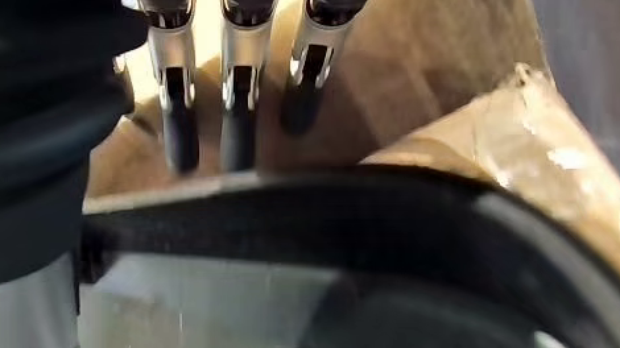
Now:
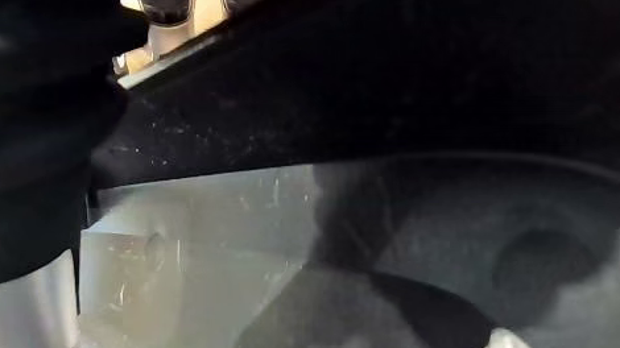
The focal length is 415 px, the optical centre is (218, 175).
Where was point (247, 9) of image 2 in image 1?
moved
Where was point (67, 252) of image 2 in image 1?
on the gripper
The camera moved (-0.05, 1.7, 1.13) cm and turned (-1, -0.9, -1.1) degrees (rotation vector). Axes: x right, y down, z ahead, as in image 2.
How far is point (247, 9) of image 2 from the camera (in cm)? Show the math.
Same point in image 1: it moved, so can't triangulate
Depth ≈ 6.6 cm
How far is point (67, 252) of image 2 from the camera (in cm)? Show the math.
Same point in image 1: it moves with the camera, so can't triangulate
Depth ≈ 6.7 cm
